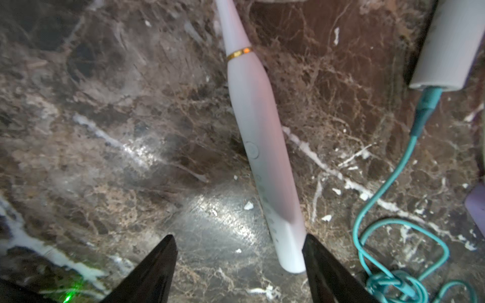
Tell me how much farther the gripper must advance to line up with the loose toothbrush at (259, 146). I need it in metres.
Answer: 0.022
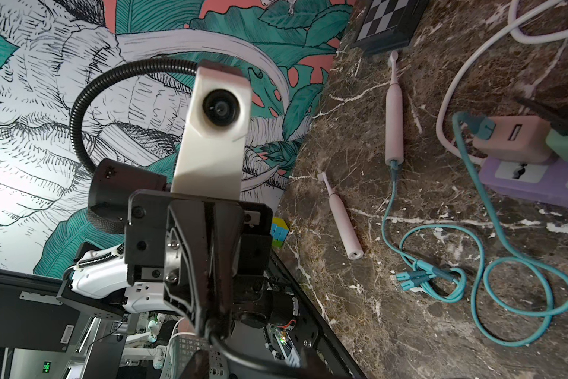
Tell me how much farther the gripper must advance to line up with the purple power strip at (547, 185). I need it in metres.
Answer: 0.137
